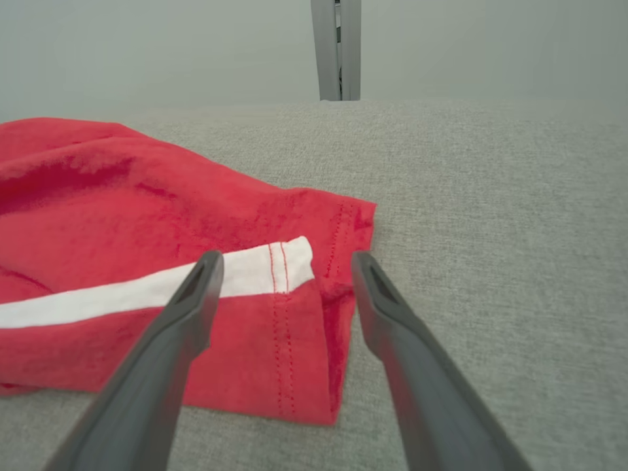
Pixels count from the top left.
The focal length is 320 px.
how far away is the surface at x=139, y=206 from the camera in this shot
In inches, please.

6 in

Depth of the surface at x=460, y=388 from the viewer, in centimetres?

7 cm

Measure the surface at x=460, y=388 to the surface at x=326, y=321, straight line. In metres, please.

0.07 m

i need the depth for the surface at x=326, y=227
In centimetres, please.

16 cm

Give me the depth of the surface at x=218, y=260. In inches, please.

4 in

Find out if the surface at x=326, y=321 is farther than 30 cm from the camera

nope

